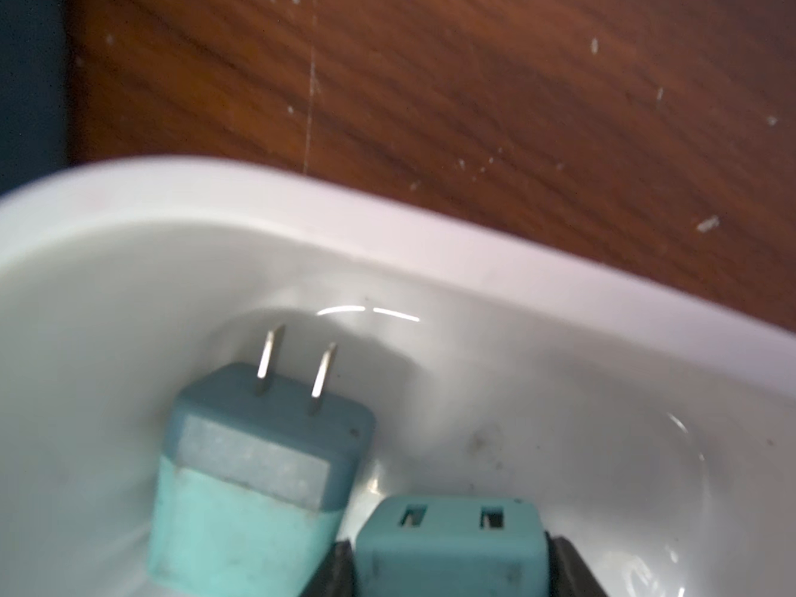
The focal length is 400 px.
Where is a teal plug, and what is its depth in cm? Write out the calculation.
Position in the image: (267, 444)
Opposite edges: (165, 436), (348, 497)
Size in pixels = √((348 − 165)² + (497 − 436)²) = 193 px
Actual size ≈ 3.9 cm
Distance = focal length × actual size / size in pixels = 400 × 3.9 / 193 = 8.1 cm
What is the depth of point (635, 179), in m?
0.095
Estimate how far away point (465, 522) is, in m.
0.084
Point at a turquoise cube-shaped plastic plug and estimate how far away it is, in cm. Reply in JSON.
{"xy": [450, 558], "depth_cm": 7.6}
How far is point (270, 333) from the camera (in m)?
0.099
